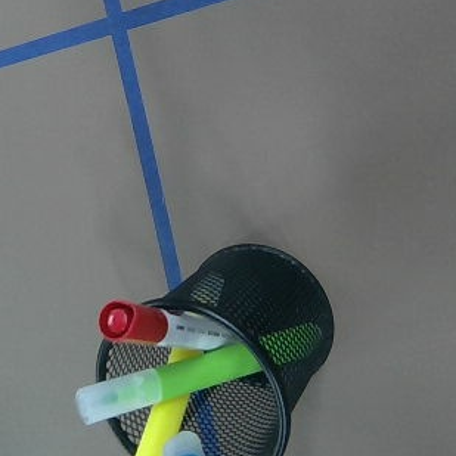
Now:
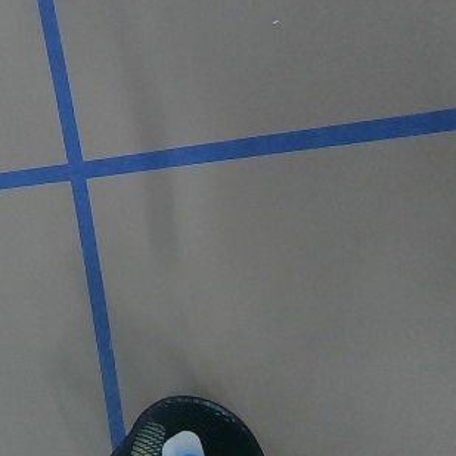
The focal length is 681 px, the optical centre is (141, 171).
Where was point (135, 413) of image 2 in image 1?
[193, 268]
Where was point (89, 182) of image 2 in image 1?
[130, 33]
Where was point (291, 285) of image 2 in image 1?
[348, 112]
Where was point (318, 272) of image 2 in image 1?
[376, 94]
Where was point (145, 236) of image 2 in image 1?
[191, 82]
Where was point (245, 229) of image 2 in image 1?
[295, 59]
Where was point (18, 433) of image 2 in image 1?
[78, 303]
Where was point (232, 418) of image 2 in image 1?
[293, 261]
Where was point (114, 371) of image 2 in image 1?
[169, 228]
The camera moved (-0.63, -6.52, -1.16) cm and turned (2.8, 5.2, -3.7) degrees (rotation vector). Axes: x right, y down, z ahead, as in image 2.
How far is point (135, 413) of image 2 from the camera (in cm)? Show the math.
In image 1: (193, 268)
Lens distortion: small
Corrected for the turn = (193, 268) rotated by (-2.8, -5.2, 3.7) degrees = (124, 303)
Shift in y = 303 − 413 = -110 px
Pixels from centre = 303 − 171 = 132 px
Depth = (focal length × move down − pixels from centre × move ahead) / shift = (681 × (-6.52) − 132 × (-1.16)) / (-110) = (-4440.12 − (-153.12)) / (-110) = -4287 / (-110) = 39.0 cm
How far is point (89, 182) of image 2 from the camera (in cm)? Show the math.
In image 1: (130, 33)
Lens distortion: small
Corrected for the turn = (130, 33) rotated by (-2.8, -5.2, 3.7) degrees = (76, 64)
Shift in y = 64 − 182 = -118 px
Pixels from centre = 64 − 171 = -107 px
Depth = (focal length × move down − pixels from centre × move ahead) / shift = (681 × (-6.52) − (-107) × (-1.16)) / (-118) = (-4440.12 − 124.12) / (-118) = -4564.24 / (-118) = 38.7 cm
